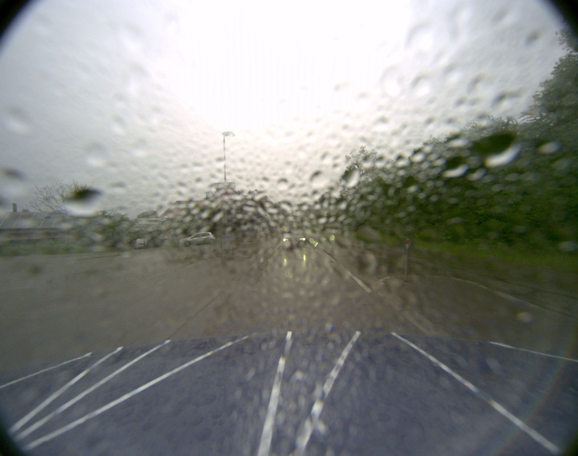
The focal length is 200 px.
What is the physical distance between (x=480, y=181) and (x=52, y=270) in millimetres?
20979

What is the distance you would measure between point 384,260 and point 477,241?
4807 millimetres

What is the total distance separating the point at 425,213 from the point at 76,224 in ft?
99.1

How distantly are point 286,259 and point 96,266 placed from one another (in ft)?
29.3

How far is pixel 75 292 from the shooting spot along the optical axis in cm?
559

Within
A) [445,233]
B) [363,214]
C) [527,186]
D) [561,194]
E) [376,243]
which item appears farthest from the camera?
[363,214]

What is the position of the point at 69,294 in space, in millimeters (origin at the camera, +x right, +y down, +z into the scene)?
(-5892, 1724, 5420)

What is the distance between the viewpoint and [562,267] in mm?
6153

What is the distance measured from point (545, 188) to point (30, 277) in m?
20.2

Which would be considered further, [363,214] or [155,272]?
[363,214]

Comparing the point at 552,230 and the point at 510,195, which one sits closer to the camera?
the point at 552,230

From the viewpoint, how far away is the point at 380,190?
20812 mm

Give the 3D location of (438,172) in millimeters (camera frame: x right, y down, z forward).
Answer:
(9610, -3752, 13120)

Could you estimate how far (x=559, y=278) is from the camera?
5900 millimetres

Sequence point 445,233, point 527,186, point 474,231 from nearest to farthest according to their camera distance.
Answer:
point 527,186 → point 474,231 → point 445,233

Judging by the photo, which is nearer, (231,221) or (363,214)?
(363,214)

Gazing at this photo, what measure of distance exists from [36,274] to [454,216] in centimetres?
1923

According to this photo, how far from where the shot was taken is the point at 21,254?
12.8 meters

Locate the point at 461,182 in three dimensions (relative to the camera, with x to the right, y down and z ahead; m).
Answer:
(10.39, -2.88, 12.33)

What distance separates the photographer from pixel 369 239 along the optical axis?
64.7 ft

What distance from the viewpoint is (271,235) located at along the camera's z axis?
36699 mm

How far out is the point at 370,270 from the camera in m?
7.33

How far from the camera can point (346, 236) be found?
2708 centimetres
